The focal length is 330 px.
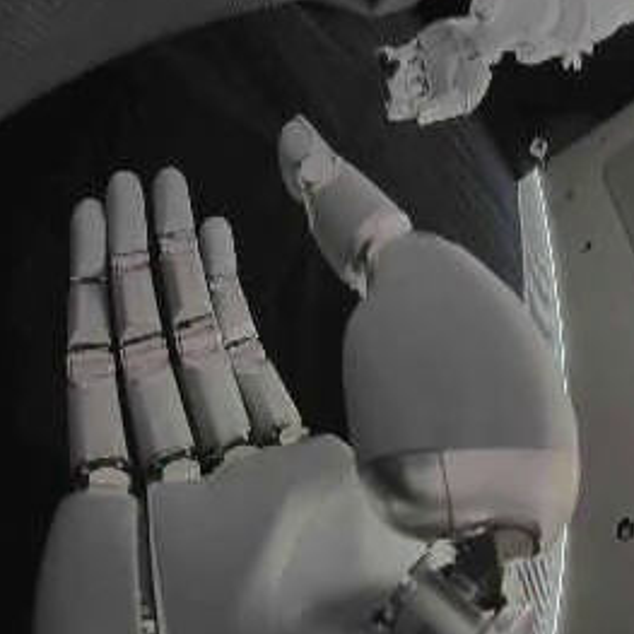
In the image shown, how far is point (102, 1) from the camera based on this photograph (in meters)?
0.21

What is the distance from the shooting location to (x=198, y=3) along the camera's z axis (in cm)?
35.1

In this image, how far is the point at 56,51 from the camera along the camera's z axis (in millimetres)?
211

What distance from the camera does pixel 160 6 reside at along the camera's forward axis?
11.47 inches

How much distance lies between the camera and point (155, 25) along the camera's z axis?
1.031 feet
